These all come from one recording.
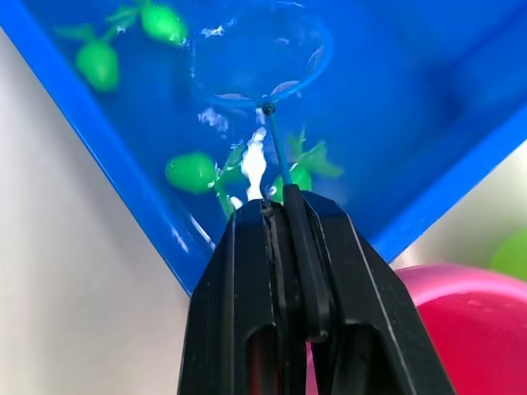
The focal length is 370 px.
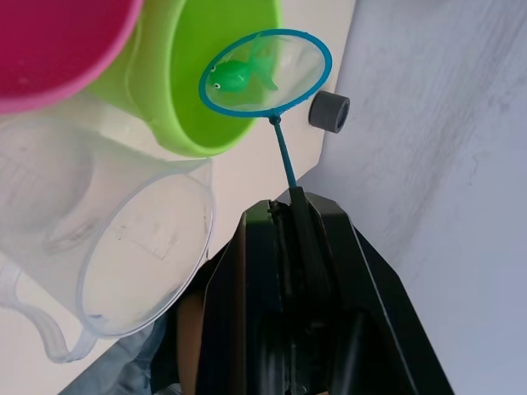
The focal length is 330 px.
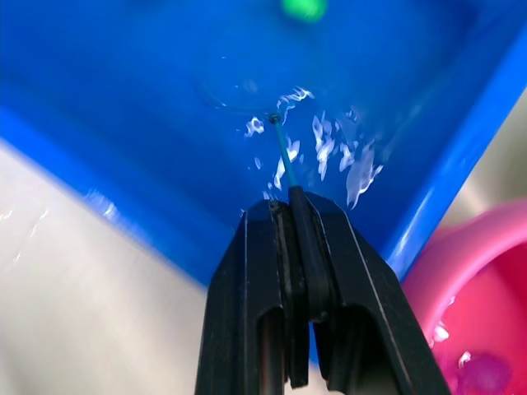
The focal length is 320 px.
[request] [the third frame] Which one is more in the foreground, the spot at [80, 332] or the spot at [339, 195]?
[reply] spot at [339, 195]
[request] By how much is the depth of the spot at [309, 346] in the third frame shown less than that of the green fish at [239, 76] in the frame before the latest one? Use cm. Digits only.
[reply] 11.4
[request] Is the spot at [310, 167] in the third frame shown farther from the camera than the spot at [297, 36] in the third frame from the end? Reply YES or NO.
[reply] NO
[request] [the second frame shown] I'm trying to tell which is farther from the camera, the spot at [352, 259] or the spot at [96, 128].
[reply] spot at [96, 128]
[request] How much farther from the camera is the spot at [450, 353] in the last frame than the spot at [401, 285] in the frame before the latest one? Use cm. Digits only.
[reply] 9.9
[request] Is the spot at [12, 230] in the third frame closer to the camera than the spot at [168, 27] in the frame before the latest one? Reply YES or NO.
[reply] NO
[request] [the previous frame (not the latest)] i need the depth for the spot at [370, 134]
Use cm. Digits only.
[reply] 68.9
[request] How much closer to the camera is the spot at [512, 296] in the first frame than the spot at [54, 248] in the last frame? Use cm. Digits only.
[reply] 6.6
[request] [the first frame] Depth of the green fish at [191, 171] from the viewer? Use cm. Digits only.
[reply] 17.0
